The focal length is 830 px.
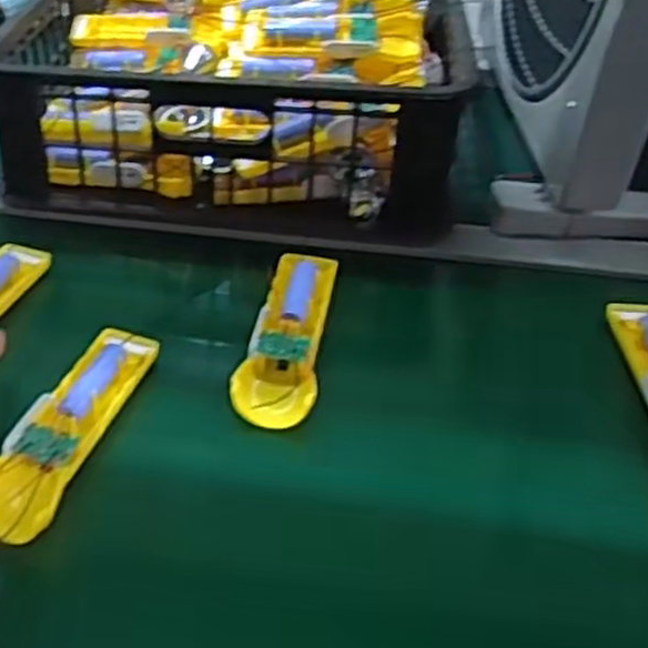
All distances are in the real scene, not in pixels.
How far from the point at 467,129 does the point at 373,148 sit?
0.703ft

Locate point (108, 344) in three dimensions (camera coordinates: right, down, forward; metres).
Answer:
(-0.149, 0.014, 0.565)

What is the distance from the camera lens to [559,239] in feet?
2.353

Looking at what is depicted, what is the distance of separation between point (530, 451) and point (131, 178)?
42.8 cm

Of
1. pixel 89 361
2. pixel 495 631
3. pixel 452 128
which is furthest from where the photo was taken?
pixel 495 631

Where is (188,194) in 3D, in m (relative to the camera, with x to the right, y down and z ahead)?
(-0.115, -0.110, 0.690)

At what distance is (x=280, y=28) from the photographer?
0.740 meters

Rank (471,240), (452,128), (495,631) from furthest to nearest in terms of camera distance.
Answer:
1. (495,631)
2. (471,240)
3. (452,128)

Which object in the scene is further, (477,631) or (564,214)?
(477,631)

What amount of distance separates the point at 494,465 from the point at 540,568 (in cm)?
9.0

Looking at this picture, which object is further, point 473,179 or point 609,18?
point 473,179

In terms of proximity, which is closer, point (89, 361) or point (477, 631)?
point (89, 361)

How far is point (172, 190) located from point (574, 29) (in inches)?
13.27

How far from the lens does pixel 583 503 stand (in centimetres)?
76.9

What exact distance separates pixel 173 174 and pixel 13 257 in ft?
0.500

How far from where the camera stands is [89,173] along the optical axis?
0.678 m

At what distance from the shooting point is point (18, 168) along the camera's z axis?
67.1 centimetres

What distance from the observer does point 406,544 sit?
0.852 meters

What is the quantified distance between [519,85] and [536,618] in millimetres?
455

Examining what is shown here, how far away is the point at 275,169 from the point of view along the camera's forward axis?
67.0 cm

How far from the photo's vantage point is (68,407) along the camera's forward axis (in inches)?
20.16

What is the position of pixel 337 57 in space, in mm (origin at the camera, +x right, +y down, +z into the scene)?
(13, -241, 732)

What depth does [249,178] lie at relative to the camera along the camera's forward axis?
26.60 inches
